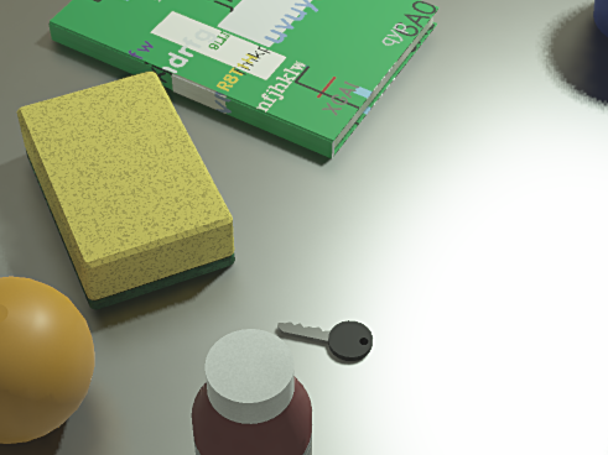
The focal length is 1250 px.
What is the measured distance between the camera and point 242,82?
636 mm

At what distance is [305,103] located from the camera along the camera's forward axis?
626 mm

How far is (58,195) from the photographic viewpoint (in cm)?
55.8

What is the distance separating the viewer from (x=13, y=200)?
599mm

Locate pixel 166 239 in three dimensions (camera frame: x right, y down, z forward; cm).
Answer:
(-5.9, 0.5, 54.3)

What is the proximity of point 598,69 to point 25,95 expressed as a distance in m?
0.299

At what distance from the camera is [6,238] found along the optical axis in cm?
58.4

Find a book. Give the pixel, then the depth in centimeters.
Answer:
(248, 29), 66.2 centimeters

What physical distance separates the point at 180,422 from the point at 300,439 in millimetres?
98

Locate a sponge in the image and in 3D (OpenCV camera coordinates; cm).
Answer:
[126,189], at (-7.9, -1.7, 56.1)

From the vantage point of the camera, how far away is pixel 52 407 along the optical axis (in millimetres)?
484

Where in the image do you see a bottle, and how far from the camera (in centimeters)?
(253, 443), 42.7 centimeters

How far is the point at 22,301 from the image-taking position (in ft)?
1.594

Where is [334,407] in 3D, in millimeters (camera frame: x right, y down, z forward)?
(13, 76, 525)

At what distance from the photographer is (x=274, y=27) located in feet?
2.174

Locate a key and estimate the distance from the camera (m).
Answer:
[336,338], 0.544 m
